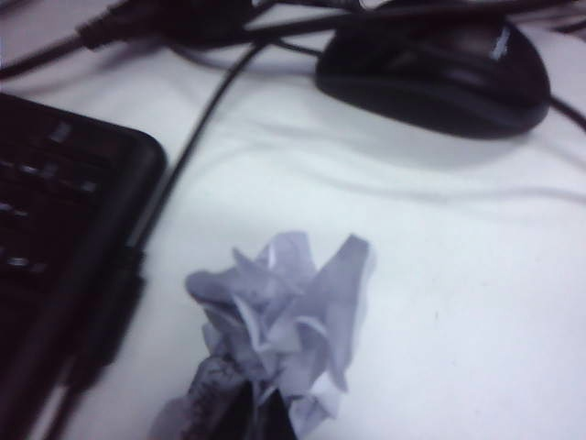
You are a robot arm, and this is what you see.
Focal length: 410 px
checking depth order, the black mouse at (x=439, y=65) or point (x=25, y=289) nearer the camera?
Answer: point (x=25, y=289)
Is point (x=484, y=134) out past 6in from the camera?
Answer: Yes
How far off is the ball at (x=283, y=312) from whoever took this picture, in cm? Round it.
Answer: 11
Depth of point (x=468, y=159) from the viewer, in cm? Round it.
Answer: 19
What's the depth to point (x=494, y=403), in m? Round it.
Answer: 0.14
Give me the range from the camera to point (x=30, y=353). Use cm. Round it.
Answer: 14
